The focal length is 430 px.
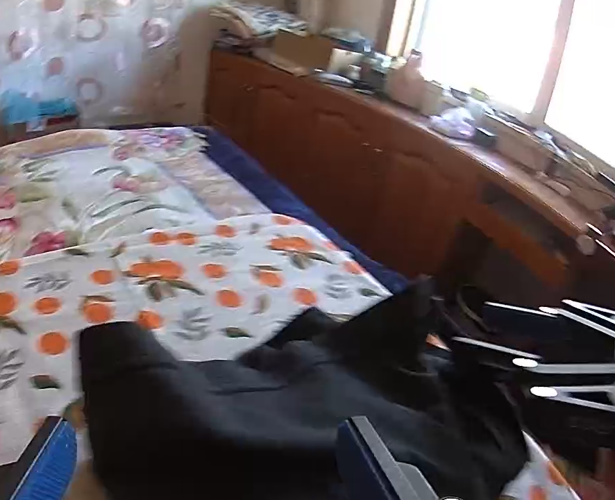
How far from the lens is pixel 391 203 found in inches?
55.68

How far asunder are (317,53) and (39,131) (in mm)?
1131

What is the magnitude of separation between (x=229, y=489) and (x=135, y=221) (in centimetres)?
77.8

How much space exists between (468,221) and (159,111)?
1.458 metres

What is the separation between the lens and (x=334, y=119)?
1.517 meters

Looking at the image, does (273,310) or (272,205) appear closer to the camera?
(273,310)

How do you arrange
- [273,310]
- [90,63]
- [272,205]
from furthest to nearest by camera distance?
[90,63] → [272,205] → [273,310]

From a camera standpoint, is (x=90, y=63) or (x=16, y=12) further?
(x=90, y=63)

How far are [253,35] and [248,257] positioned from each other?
1.639m

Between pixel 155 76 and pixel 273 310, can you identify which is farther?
pixel 155 76

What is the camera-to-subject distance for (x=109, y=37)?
5.154 feet

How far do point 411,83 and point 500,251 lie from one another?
2.253 ft

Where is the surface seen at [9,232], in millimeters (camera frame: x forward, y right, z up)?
(697, -576, 55)

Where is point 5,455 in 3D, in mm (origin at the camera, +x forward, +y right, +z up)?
(156, -148, -101)

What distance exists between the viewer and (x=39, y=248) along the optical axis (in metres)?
0.686

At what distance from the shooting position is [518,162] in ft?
4.567

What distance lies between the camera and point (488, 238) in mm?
1423

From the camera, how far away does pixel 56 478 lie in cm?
7.9

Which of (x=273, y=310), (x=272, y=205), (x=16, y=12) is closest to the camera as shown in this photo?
(x=273, y=310)

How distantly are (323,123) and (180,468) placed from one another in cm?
151.5

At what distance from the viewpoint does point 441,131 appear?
52.12 inches

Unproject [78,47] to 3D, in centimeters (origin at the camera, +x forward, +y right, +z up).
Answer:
(150.4, -90.4, 91.5)

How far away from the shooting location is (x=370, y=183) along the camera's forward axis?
1.459 metres
